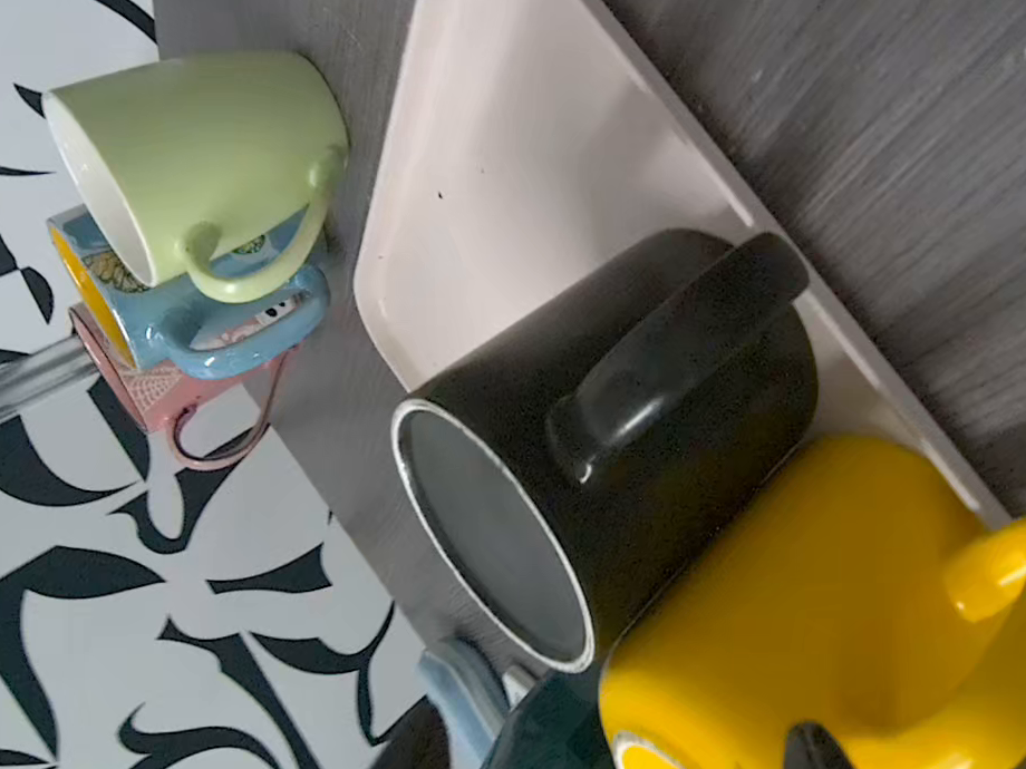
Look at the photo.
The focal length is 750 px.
If a robot cleared objects in order of distance from the camera, farthest first, would the black mug at column 599, row 438 be cleared before the blue mug at column 161, row 321?
No
If you nudge a selection box from the light green cup to the black mug at column 599, row 438 on this image using arrow keys, do you press right or left?
Right
Looking at this photo's reflection in a mirror, which side of the picture is the blue mug at column 161, row 321 on, left or right?
Right
Suppose a half-photo thumbnail must include the light green cup. Which half, right or left, should it show?
Left
Suppose a hand passes sideways just in front of the lens, blocking the blue mug at column 161, row 321 later than the black mug at column 599, row 438. From which side, left or right, did it enter?
Right
